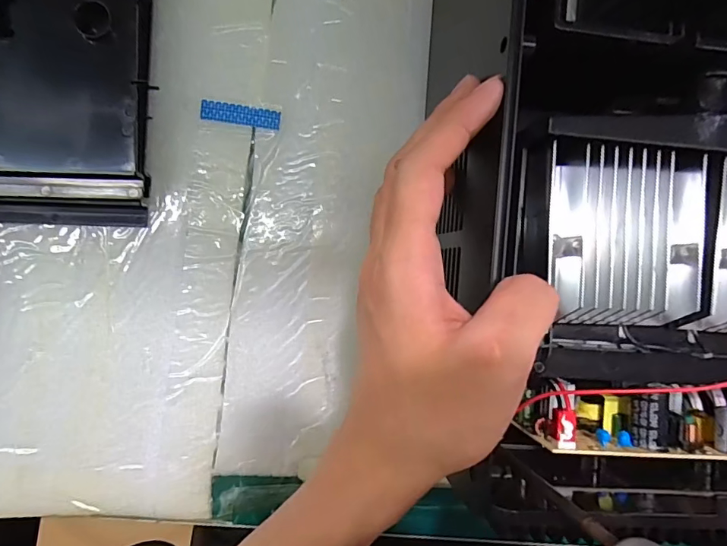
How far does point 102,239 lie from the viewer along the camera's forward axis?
261 mm

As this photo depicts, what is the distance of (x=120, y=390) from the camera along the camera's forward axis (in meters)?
0.266

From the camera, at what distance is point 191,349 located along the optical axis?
0.272 m

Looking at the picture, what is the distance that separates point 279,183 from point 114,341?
142 millimetres

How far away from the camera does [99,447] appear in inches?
10.40

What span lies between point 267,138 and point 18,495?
0.265 m

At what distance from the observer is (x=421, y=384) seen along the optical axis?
0.506 feet

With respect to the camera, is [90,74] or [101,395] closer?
[90,74]

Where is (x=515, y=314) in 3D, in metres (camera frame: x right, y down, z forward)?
(0.049, 0.014, 0.152)

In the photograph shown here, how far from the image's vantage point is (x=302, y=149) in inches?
11.14

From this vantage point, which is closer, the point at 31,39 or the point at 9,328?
the point at 31,39

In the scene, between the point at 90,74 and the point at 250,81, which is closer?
the point at 90,74

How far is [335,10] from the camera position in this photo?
0.282 meters

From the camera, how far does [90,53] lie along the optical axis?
0.235 m

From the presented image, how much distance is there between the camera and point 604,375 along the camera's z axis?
0.215 metres

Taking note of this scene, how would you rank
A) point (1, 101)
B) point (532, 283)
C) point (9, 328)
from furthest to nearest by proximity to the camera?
point (9, 328) → point (1, 101) → point (532, 283)

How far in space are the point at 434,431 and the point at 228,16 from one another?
26.8 centimetres

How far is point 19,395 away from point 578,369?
1.019 ft

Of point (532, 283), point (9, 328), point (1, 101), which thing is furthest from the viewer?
point (9, 328)

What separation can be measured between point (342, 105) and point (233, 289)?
13.7cm

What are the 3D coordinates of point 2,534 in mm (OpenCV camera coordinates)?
(-648, 469, 751)

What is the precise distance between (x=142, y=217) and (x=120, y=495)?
0.173 metres

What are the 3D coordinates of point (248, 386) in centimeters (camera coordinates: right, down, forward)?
(-7.4, 7.2, 28.0)
